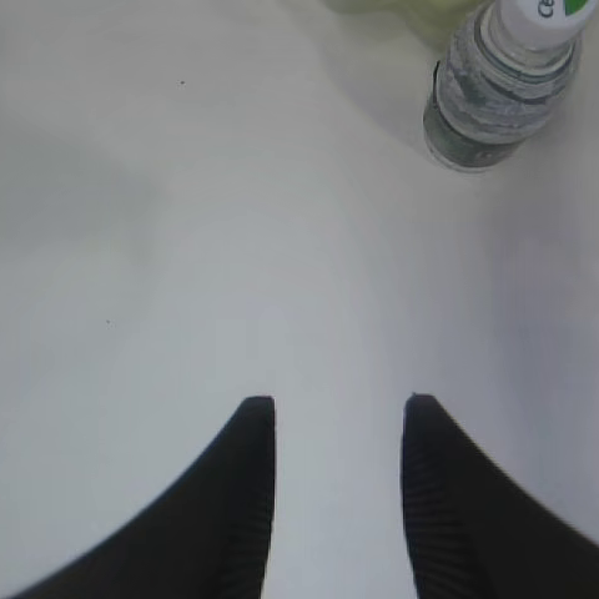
What is the Euclidean distance from the gripper fingertips to the bottle at pixel column 504, row 75?

190 millimetres

